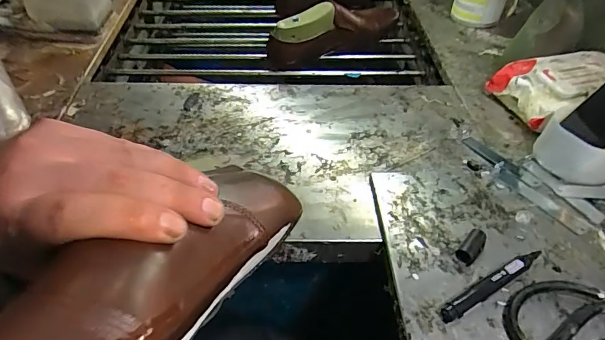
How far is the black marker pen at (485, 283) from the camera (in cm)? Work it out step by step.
Opposite edges: (441, 319), (538, 250)
Real span across the view ≈ 11.0 cm
Span in pixels = √((538 − 441)² + (319 − 250)²) = 119 px
Focal length ≈ 410 px
Depth = focal length × real span ÷ span in pixels = 410 × 11.0 ÷ 119 = 37.9 cm
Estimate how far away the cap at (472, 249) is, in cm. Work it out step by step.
Opposite edges: (483, 231), (460, 262)
Real span across the view ≈ 3.8 cm
Span in pixels = √((483 − 460)² + (262 − 231)²) = 39 px
Depth = focal length × real span ÷ span in pixels = 410 × 3.8 ÷ 39 = 39.9 cm
